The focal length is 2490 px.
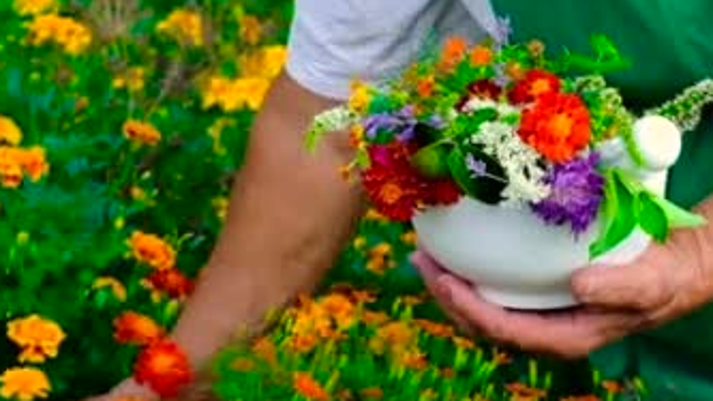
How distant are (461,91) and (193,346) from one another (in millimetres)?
599

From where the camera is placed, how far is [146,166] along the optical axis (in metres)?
3.07

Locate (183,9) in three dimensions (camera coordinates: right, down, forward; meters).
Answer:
(-0.25, -0.27, 3.54)

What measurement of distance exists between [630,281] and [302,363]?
57 centimetres

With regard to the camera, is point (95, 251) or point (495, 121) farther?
point (95, 251)

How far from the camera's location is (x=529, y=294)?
2.19 meters

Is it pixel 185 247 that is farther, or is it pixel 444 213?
pixel 185 247

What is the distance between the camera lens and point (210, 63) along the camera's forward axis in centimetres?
337

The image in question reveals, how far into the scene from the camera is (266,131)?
264cm

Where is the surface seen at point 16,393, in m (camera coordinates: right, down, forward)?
(-0.34, 0.19, 2.53)

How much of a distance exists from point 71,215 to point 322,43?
1.14ft

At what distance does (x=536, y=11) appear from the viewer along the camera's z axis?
7.86 feet

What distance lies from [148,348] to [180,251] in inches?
20.4

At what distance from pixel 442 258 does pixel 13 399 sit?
0.59m

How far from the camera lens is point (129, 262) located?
285 cm

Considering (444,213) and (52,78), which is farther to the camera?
(52,78)

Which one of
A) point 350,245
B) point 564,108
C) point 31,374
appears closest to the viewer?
point 564,108

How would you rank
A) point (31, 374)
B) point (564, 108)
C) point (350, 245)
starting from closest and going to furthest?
point (564, 108) < point (31, 374) < point (350, 245)

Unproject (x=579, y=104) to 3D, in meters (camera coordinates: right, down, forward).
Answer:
(0.18, -0.08, 2.03)

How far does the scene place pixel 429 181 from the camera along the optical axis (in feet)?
6.85

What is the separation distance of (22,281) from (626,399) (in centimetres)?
65

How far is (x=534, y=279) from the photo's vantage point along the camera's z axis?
2154 millimetres

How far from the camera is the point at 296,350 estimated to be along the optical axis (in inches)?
101
